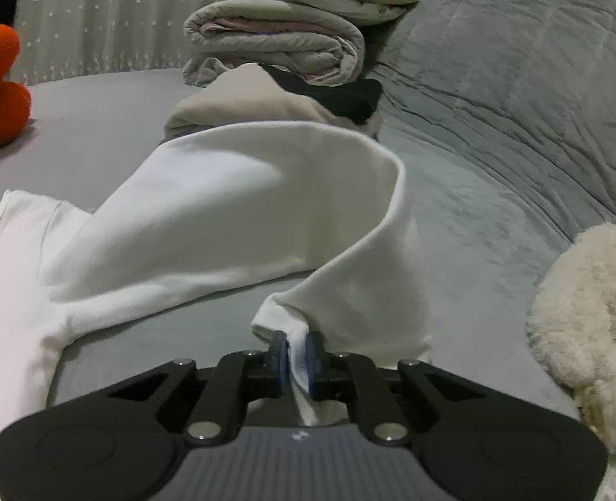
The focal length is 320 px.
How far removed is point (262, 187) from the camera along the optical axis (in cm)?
17.0

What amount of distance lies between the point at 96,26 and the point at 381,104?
200.7 centimetres

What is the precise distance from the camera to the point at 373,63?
0.836 m

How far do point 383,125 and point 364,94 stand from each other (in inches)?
13.73

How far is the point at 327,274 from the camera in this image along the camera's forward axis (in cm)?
11.3

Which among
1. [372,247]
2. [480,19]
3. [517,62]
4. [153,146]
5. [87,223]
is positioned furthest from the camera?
[480,19]

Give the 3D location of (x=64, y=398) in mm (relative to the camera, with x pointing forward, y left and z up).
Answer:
(102, 111, -67)

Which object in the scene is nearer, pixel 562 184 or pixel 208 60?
pixel 562 184

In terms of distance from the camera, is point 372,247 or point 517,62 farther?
point 517,62

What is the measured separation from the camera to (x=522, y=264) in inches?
10.52

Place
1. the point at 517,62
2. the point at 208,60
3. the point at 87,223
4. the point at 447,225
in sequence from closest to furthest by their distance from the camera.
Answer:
the point at 87,223
the point at 447,225
the point at 517,62
the point at 208,60

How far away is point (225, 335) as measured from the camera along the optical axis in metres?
0.157

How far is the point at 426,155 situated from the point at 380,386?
1.503ft

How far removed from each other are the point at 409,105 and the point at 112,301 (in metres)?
0.740

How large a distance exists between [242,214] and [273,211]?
0.058 feet

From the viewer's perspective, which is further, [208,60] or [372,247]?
[208,60]

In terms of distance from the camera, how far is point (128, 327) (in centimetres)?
14.5

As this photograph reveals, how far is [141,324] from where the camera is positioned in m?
0.149

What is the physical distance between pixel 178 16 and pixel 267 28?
1.472m

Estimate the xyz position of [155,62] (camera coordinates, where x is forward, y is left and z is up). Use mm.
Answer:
(1682, 1001, 1271)

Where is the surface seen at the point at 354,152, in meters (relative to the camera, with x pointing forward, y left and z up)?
(0.149, -0.023, 0.048)

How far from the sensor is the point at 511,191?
390 millimetres

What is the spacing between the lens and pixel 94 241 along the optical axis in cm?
14.2
